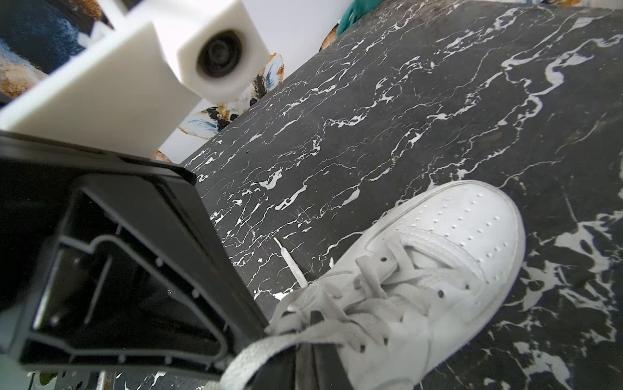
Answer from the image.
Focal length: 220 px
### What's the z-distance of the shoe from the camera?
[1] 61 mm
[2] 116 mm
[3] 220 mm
2

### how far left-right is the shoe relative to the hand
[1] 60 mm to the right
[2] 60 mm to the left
1

